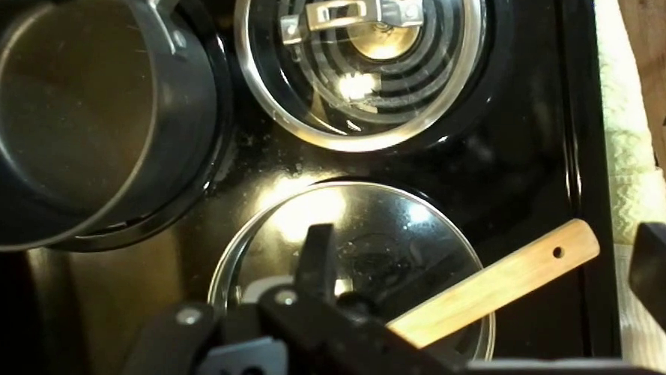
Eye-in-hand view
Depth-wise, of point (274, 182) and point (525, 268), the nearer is point (525, 268).
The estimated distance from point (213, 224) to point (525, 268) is 24.5 centimetres.
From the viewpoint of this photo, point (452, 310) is 32.5 centimetres away.
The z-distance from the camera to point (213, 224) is 44.5 centimetres.
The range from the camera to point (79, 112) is 43.6 centimetres.
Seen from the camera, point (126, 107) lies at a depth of 43.0 centimetres.
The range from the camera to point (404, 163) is 41.5 centimetres.
